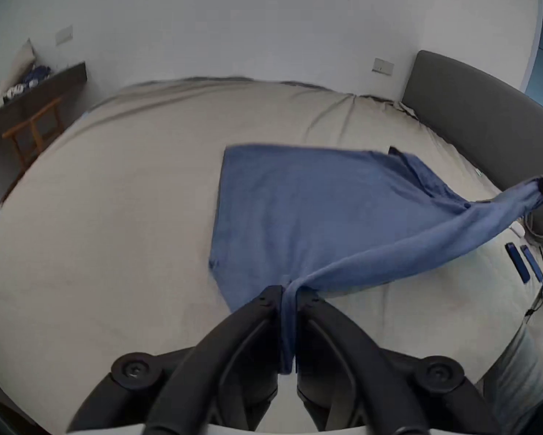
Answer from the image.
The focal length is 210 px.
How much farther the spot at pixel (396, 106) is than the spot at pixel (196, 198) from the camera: 0.778 m.
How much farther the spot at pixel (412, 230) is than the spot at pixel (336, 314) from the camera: 0.288 m.
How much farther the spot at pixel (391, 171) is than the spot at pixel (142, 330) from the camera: 0.294 m.
